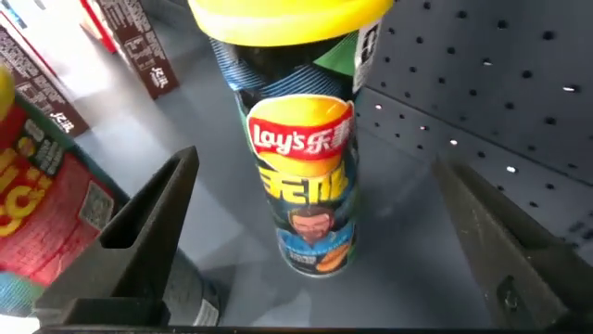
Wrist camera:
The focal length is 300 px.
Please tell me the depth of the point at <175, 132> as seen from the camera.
15.0 inches
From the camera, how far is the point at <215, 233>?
11.1 inches
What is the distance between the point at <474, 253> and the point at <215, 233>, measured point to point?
9.2 inches
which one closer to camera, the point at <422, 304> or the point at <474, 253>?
the point at <474, 253>
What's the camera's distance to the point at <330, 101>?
4.5 inches
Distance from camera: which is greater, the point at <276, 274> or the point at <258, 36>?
the point at <276, 274>
